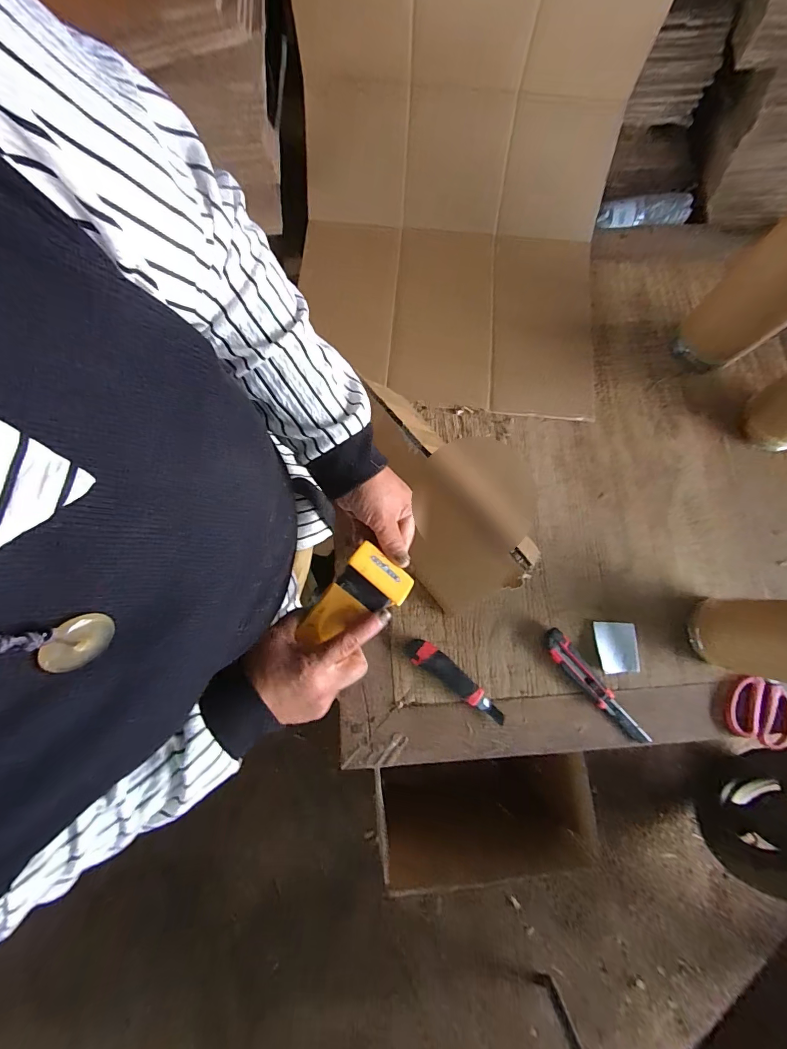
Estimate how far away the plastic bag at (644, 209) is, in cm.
82.6
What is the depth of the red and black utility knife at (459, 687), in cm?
63.6
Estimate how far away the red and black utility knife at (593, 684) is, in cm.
63.4
